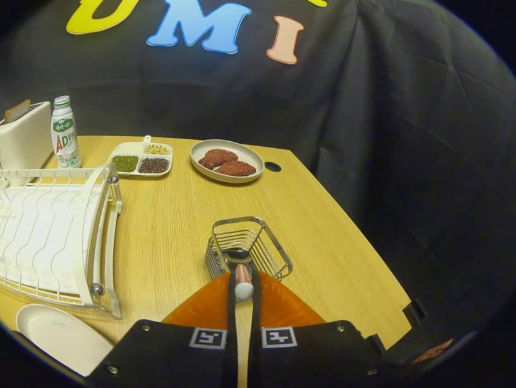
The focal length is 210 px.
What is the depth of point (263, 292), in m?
0.110
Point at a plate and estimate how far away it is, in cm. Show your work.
Location: (204, 146)
Edges: (190, 152), (262, 170)
Size in the image = sqrt((262 - 190)^2 + (170 - 152)^2) = 74 px
Actual size: about 21.5 cm
Depth = focal length * actual size / size in the image = 210 * 21.5 / 74 = 61.0 cm
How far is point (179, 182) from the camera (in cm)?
47.2
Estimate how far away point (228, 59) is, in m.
0.621
